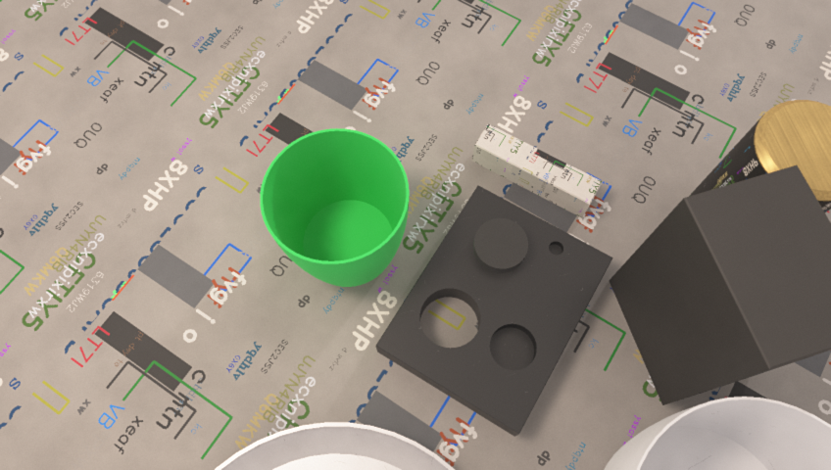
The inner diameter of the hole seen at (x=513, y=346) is 31 mm.
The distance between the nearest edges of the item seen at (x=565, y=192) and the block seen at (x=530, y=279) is 26 mm.
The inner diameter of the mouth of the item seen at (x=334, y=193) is 89 mm.
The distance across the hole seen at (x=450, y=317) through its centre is 41 mm.
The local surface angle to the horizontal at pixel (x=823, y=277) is 0 degrees.
